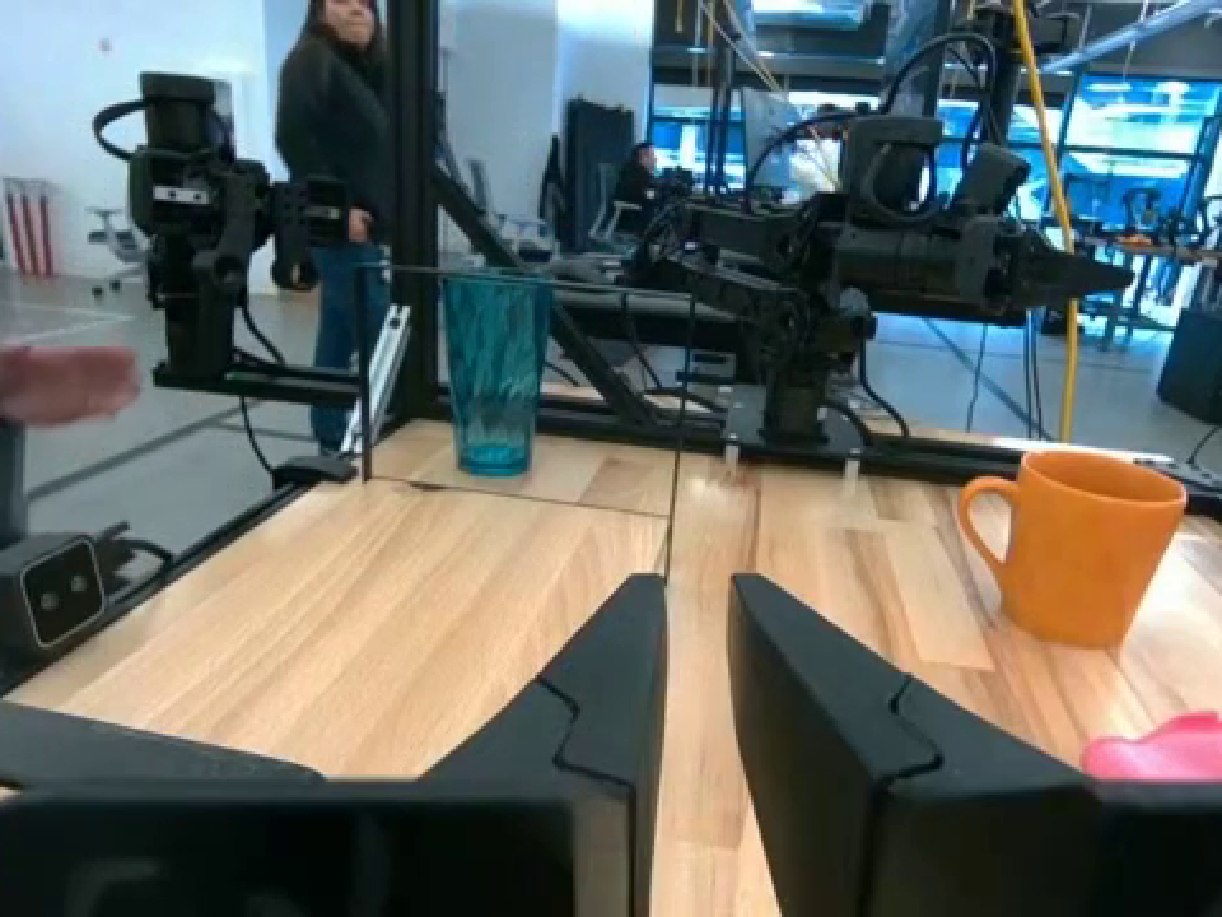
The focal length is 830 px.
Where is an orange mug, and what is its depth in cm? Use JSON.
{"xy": [1080, 541], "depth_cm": 45.7}
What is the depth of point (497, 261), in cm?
74.5
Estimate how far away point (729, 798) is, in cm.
34.0
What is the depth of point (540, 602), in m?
0.476
